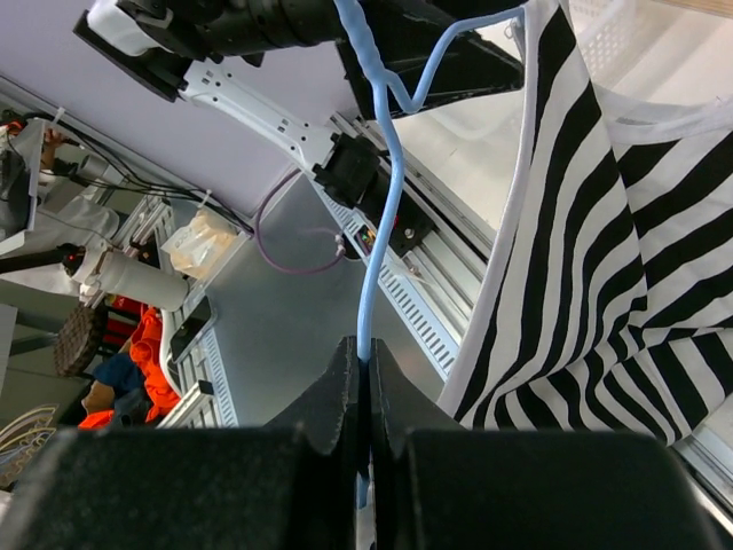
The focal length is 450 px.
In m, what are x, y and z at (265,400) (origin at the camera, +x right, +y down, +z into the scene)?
(-0.171, 0.195, 0.724)

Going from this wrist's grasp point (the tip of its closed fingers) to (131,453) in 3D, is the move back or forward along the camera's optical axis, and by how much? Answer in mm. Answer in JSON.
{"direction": "back", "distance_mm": 117}

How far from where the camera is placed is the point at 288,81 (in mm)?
828

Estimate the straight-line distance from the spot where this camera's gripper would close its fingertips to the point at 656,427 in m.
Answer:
0.347

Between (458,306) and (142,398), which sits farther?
(142,398)

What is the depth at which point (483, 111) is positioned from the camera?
64.4cm

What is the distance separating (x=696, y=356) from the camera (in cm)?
38.1

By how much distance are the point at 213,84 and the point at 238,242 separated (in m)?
0.452

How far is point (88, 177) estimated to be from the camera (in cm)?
76.8

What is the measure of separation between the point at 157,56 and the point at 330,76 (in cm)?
40.8

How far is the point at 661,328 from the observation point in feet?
1.303

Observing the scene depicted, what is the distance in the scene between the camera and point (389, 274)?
650 mm

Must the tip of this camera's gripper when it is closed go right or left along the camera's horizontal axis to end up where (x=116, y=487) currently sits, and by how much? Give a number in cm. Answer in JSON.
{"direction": "left", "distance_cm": 1.6}

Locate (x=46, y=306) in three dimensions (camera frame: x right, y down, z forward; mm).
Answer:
(-1831, 150, 2499)

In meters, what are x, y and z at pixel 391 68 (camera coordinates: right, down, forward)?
(0.011, -0.115, 0.243)

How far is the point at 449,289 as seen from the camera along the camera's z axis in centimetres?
57.9

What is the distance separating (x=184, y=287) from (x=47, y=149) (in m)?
0.391

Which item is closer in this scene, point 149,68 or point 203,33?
point 203,33

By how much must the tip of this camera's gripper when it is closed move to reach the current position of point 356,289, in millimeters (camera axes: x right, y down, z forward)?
(-20, -5, 536)

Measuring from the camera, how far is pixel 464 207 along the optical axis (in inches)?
24.17

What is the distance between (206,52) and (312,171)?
0.259 metres

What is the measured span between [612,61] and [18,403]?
286.5 centimetres

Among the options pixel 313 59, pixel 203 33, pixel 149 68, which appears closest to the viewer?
pixel 203 33

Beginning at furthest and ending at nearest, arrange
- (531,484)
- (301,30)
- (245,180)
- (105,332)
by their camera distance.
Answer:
(105,332), (245,180), (301,30), (531,484)

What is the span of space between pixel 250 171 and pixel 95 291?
0.734 m

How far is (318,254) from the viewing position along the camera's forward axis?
0.770 m
